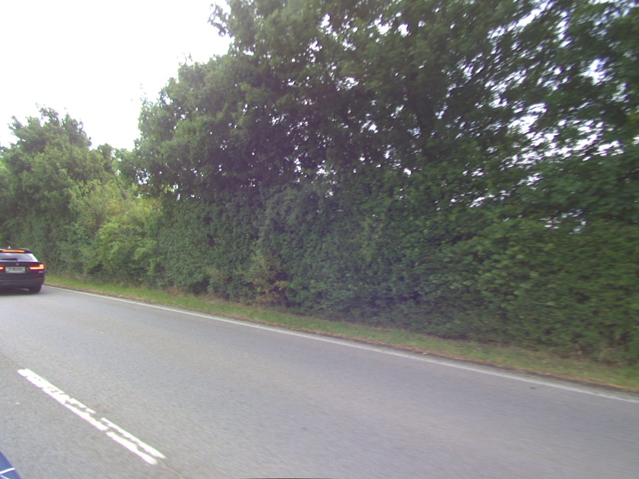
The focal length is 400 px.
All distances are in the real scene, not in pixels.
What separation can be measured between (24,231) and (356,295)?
2163cm

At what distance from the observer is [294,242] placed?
9.61 meters

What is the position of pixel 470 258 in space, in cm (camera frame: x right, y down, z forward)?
(259, 32, 709)

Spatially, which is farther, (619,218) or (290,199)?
(290,199)

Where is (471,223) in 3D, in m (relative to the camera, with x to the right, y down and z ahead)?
(2.59, -0.27, 7.08)

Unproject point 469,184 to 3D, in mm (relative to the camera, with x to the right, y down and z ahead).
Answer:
(2746, -990, 7569)

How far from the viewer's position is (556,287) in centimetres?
638

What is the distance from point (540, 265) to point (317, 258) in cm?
437

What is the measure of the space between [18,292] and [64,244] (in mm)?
5264

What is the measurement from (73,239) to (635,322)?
1961 cm

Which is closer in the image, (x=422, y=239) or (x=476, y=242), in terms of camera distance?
(x=476, y=242)

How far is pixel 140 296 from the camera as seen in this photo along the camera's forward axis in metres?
11.5

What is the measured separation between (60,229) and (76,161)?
10.6ft

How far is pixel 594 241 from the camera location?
19.8 feet

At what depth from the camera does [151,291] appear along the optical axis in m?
12.5

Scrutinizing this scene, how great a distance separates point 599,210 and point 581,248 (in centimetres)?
56

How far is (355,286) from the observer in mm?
8594

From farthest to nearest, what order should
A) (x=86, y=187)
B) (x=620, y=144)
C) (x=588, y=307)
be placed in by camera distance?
1. (x=86, y=187)
2. (x=588, y=307)
3. (x=620, y=144)

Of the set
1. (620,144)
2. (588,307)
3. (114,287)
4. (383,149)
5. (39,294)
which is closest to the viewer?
(620,144)

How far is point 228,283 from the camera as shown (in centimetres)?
1117

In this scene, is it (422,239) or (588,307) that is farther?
(422,239)

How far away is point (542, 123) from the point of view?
23.2 feet

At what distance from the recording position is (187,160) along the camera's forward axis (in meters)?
11.1
